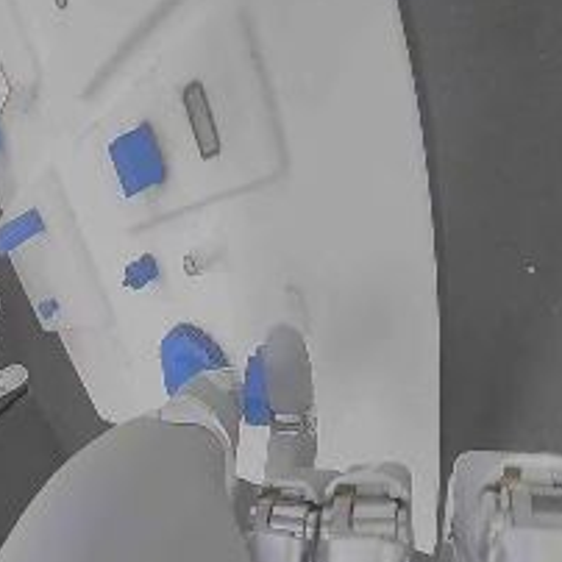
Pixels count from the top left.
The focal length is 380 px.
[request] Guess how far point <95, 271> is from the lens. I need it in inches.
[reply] That's 10.5in.
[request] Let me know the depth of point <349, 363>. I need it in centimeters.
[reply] 16.2cm.
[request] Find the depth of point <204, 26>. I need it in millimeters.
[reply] It's about 135mm away.
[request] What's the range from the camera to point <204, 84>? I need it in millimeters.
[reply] Somewhere near 144mm.
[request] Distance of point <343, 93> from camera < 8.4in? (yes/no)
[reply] yes
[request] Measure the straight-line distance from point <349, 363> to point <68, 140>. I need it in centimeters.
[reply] Roughly 20.2cm.
